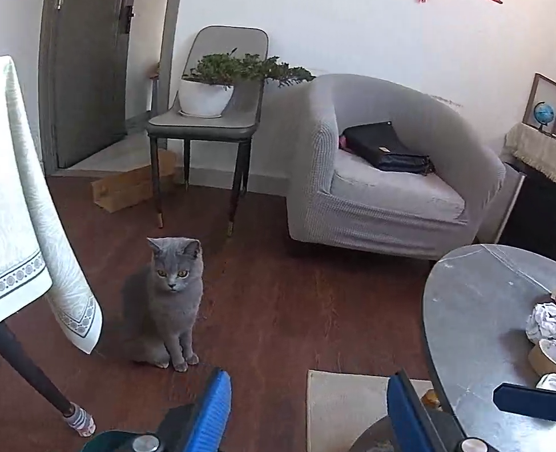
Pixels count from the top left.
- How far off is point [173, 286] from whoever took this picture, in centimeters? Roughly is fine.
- ~63 centimeters
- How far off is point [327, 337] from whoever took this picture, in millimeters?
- ~953 millimeters
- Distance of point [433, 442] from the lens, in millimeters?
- ~66 millimeters
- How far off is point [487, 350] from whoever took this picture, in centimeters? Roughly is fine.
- ~25 centimeters
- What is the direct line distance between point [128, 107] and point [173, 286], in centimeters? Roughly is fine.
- ~245 centimeters
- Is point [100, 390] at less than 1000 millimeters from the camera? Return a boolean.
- true
